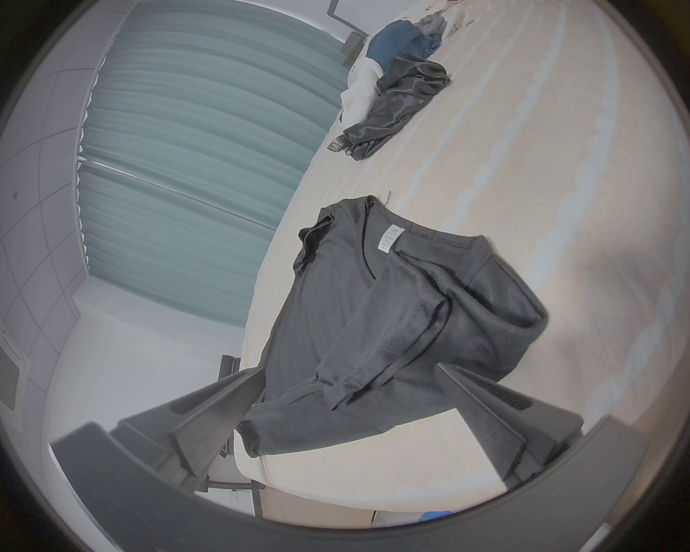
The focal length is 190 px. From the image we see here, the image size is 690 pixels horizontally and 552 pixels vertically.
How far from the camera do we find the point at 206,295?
6.295ft

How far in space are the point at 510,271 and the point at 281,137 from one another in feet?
5.545

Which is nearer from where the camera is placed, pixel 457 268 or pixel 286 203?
pixel 457 268

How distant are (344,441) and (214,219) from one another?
1.926 metres

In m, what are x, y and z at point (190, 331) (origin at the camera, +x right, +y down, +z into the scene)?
(-1.952, 0.704, 1.887)

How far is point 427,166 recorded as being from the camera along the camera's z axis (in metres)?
0.180

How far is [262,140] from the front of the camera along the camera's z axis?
1205mm

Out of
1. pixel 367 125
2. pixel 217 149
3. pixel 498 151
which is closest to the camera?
pixel 498 151

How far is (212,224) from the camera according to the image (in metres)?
1.504

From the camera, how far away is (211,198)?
1.364 meters

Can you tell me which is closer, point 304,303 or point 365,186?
point 365,186

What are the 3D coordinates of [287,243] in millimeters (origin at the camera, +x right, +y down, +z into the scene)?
(-224, -127, 713)

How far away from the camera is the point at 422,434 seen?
0.099 m

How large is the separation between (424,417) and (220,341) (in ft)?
8.892

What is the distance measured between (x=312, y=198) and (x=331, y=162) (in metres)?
0.141

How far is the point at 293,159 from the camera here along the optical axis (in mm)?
1358

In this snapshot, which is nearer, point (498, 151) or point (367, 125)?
point (498, 151)

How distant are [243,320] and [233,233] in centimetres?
128.3

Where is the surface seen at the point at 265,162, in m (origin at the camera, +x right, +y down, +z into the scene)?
(-0.648, -0.931, 1.321)

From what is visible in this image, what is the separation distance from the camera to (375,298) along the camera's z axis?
18.1 centimetres

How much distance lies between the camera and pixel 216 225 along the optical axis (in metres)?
1.520

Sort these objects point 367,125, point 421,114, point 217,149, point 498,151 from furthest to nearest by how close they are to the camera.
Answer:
point 217,149, point 367,125, point 421,114, point 498,151

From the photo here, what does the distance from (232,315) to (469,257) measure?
8.738ft
